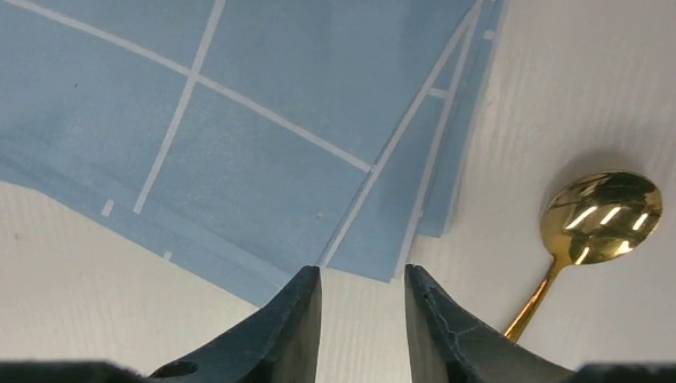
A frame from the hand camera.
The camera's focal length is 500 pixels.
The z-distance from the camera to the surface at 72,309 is 241 mm.
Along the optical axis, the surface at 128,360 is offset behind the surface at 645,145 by 73 mm.
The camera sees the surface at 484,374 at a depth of 67 mm.
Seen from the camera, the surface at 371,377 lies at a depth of 234 mm.
